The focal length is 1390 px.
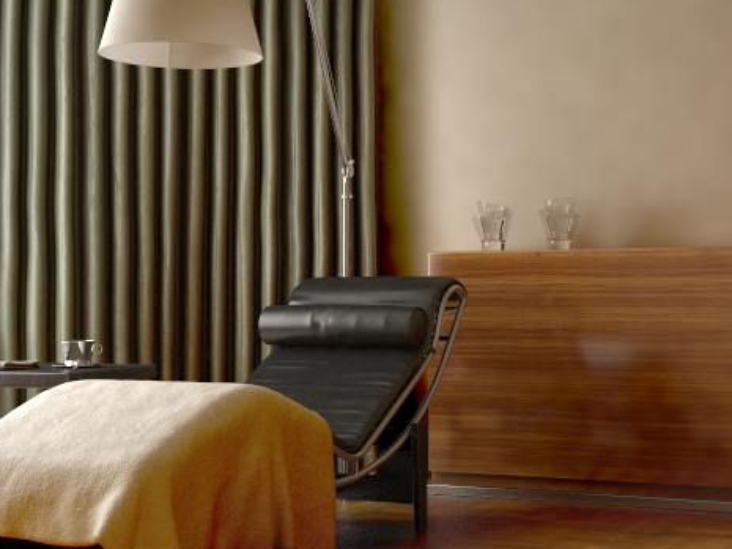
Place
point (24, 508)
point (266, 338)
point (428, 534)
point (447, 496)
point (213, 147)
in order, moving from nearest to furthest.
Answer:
point (24, 508), point (428, 534), point (266, 338), point (447, 496), point (213, 147)

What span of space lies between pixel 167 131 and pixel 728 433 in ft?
7.73

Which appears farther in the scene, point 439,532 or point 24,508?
point 439,532

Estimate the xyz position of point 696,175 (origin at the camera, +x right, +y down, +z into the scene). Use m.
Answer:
(1.23, -0.37, 5.10)

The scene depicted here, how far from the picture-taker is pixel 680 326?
184 inches

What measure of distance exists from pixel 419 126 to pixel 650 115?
3.24 ft

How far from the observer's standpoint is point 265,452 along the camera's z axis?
353cm

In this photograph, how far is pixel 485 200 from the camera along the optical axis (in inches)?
218

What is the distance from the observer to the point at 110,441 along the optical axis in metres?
3.32

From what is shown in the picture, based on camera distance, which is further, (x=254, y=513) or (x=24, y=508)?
(x=254, y=513)

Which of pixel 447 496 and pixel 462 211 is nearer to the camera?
pixel 447 496

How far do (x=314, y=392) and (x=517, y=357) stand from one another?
37.1 inches

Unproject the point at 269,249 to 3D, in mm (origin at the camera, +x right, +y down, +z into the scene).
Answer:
(-365, -98, 5440)

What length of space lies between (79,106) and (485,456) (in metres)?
1.98

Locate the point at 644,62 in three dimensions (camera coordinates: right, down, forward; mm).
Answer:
(1059, -810, 5207)

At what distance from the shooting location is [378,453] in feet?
18.0

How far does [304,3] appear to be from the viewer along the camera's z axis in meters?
5.49

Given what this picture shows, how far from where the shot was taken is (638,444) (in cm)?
475

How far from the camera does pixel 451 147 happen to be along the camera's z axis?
5611mm

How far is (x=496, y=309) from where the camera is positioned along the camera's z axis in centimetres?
502

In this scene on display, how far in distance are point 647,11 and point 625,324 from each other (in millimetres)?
1264

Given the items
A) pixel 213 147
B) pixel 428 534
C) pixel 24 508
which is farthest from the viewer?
pixel 213 147

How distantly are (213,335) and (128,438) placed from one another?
2.13 m
